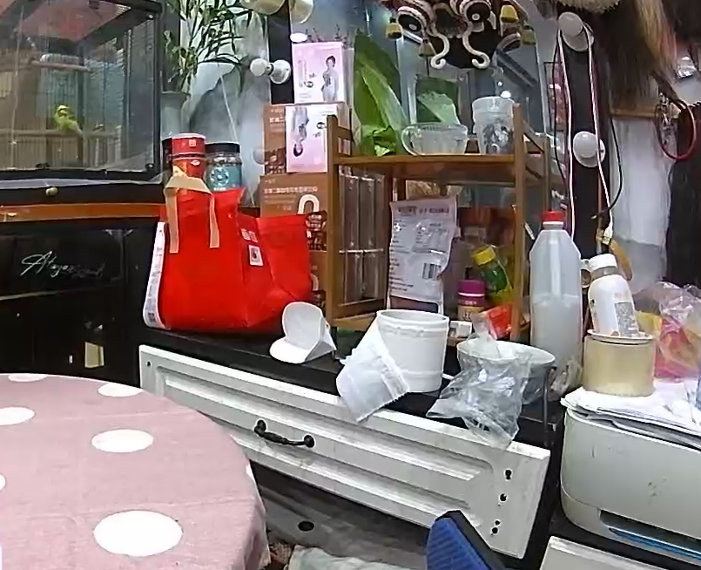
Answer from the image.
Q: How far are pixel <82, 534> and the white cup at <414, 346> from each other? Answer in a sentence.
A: A string stretched from pixel <82, 534> to the white cup at <414, 346> would measure 17.9 inches.
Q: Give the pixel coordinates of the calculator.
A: I can't find the calculator in this picture.
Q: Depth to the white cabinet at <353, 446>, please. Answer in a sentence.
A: In this image, the depth of the white cabinet at <353, 446> is roughly 28.3 inches.
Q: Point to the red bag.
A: <226, 272>
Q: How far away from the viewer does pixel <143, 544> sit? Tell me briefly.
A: The photo places pixel <143, 544> at a depth of 13.6 inches.
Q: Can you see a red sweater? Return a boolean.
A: false
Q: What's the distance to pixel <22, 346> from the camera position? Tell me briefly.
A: The distance from the camera to pixel <22, 346> is 53.5 inches.
